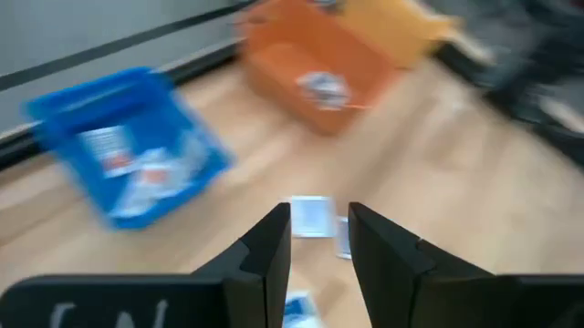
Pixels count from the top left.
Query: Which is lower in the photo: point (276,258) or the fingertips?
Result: Point (276,258)
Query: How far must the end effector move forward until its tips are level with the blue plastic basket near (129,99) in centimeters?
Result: 23.2
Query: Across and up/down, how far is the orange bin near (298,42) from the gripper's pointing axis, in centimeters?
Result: left 0.5, up 8.2
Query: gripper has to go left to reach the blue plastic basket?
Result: Yes
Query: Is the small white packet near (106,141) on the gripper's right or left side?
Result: left
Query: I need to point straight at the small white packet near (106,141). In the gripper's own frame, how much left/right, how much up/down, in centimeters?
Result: left 21.1, down 2.6
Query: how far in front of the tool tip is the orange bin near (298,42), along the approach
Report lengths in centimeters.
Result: 42.2
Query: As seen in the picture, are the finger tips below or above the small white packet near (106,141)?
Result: Below
